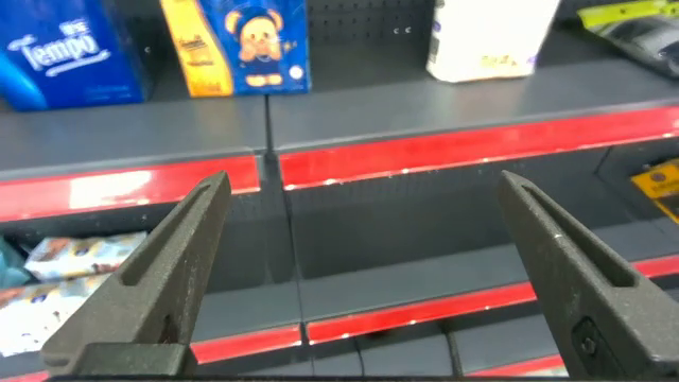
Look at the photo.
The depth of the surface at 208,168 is 0.362m.
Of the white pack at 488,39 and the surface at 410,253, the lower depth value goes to the white pack at 488,39.
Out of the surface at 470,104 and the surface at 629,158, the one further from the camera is the surface at 629,158.
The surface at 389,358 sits 0.999m from the camera.
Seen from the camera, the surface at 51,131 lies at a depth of 0.406m.
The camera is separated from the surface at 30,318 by 0.617m.
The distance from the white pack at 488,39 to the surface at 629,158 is 0.819m.
